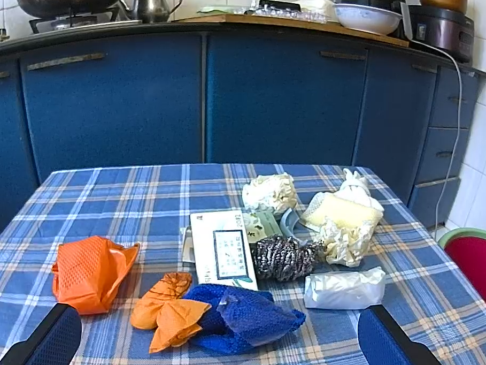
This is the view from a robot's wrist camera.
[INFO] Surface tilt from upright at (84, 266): 76 deg
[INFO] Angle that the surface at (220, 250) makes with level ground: 27 deg
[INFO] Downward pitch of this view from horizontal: 26 deg
